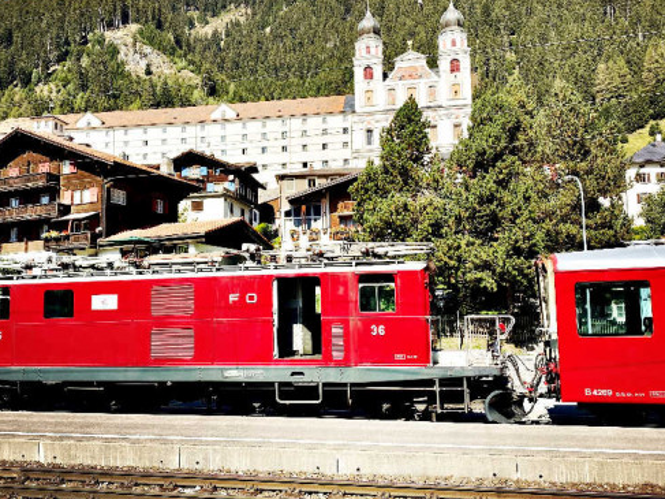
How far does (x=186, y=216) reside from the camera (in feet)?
188

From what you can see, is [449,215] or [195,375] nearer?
[195,375]

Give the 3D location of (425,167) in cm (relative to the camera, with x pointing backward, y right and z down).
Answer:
(-3924, 577, -514)

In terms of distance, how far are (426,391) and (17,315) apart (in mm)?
11629

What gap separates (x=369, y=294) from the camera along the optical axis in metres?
15.2

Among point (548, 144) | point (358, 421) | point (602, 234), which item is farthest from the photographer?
point (548, 144)

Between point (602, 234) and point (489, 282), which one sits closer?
point (489, 282)

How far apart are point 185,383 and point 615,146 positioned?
4013 centimetres

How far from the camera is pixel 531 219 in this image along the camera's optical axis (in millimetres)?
31089

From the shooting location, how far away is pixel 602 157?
44925mm

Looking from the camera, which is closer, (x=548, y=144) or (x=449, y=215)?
(x=449, y=215)

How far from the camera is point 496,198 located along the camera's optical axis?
3142 cm

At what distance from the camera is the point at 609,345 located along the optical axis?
44.4 feet

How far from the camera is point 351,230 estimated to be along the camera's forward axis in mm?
40285

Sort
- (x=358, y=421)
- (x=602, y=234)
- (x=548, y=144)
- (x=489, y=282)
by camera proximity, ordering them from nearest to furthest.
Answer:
(x=358, y=421)
(x=489, y=282)
(x=602, y=234)
(x=548, y=144)

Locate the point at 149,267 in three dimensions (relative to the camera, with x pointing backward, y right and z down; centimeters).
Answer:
(-1662, -504, 49)

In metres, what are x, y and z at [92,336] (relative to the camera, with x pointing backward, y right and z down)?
(-16.50, -6.62, 2.41)

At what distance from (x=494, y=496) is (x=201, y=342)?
878cm

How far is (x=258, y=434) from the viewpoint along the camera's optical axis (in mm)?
13219

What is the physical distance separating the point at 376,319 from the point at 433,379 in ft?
6.25

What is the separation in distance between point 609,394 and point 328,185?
4221cm

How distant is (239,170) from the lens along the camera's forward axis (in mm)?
62007

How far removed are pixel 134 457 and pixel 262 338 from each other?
5.00 m
